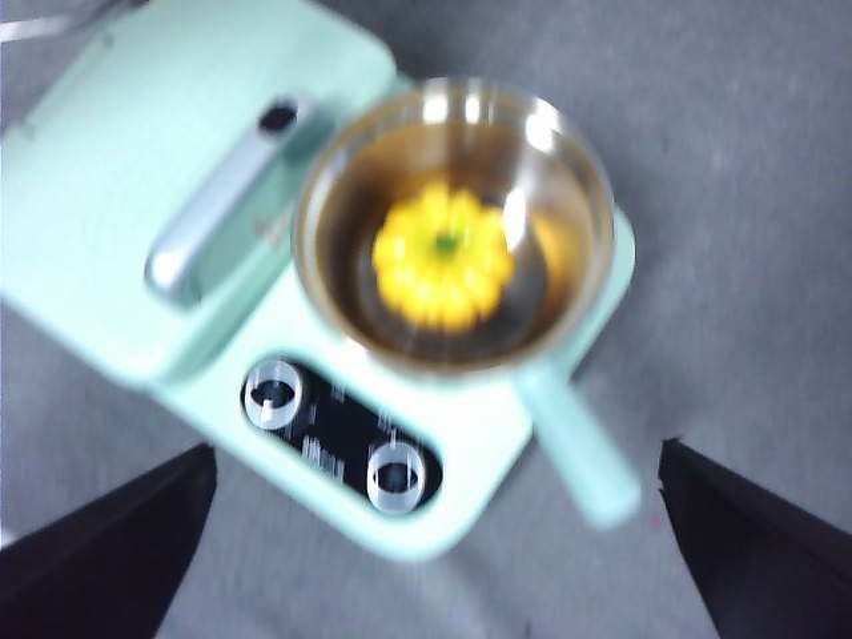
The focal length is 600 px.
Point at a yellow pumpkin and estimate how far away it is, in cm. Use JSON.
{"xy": [442, 257], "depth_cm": 31.2}
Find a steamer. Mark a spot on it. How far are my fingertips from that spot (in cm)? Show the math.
Where the fingertips would meet: pixel (441, 461), depth ~ 12.3 cm
Steamer: pixel (357, 286), depth ~ 31.2 cm
Ahead = object depth - fingertip depth = 31.2 - 12.3 = 18.9 cm
Right of the fingertips ~ -4.2 cm
Down from the fingertips ~ -4.6 cm
Total distance = sqrt(ahead**2 + right**2 + down**2) = sqrt(18.9**2 + (-4.2)**2 + (-4.6)**2) = 19.9 cm
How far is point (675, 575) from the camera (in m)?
0.389
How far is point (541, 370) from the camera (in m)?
0.296
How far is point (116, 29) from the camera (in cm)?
36.7
